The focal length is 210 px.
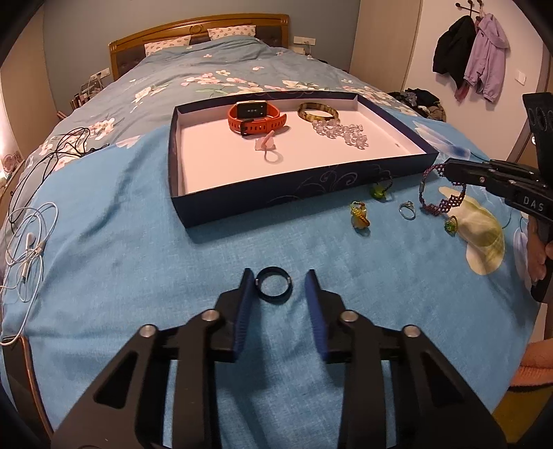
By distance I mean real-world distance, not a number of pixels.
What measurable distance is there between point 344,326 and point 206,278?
0.09m

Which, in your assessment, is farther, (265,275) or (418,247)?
(418,247)

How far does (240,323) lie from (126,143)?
0.29 metres

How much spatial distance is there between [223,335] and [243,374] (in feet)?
0.14

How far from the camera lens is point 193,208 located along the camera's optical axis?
136 millimetres

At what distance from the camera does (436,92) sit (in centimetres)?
114.1

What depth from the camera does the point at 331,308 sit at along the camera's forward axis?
8.7 centimetres

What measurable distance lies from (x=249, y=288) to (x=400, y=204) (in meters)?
0.16

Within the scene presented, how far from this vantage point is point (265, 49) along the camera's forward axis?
1313 mm

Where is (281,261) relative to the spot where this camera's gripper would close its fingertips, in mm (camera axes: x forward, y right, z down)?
(8, 2, -10)

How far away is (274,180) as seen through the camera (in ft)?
0.48

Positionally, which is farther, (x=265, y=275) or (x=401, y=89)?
(x=401, y=89)

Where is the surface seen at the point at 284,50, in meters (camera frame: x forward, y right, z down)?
(1.377, 0.044, -1.469)

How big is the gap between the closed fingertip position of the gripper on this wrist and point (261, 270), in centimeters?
1.2

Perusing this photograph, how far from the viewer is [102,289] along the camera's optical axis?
0.352 ft

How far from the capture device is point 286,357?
99 millimetres

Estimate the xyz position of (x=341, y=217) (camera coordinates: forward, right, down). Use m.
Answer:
(0.166, 0.050, -0.005)

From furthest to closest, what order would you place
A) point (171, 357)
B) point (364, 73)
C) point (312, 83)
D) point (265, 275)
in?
point (364, 73) → point (312, 83) → point (265, 275) → point (171, 357)

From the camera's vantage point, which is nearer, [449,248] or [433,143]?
[449,248]

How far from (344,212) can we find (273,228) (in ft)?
0.20

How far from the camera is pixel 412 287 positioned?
12.8 cm

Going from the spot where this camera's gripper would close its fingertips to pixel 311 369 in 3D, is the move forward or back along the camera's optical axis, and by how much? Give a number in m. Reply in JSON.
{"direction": "back", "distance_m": 0.036}

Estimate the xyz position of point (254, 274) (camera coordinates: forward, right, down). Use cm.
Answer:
(13.1, -1.5, 3.3)

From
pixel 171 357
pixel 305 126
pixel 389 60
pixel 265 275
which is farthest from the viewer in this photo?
pixel 389 60

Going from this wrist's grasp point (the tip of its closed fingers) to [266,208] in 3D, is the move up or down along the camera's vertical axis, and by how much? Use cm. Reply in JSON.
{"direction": "up", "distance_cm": 4.6}

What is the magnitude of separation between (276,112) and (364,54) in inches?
98.27

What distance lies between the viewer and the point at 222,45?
1.24 meters
